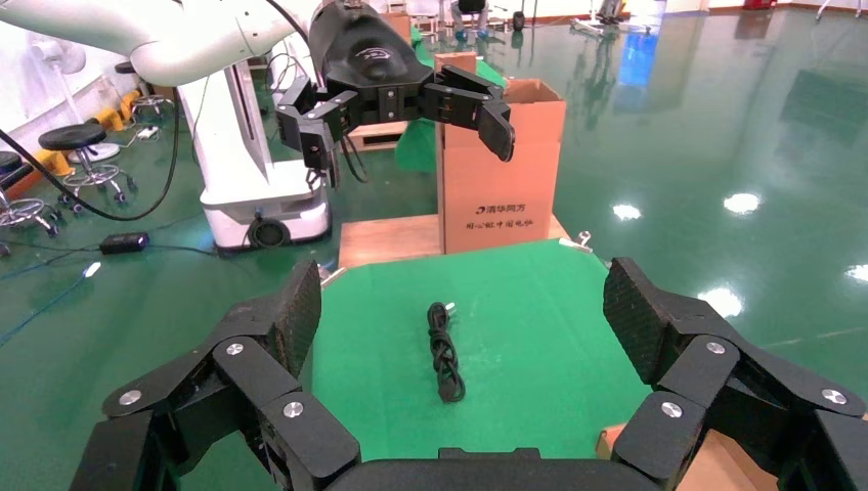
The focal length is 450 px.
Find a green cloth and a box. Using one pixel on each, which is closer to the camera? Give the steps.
Green cloth: pixel (556, 388), depth ≈ 68.0 cm
Box: pixel (495, 193), depth ≈ 161.8 cm
Comparison: 68.0 < 161.8
Closer to the camera: green cloth
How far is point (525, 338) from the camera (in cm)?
77.0
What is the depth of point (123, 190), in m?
2.977
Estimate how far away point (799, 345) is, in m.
1.478
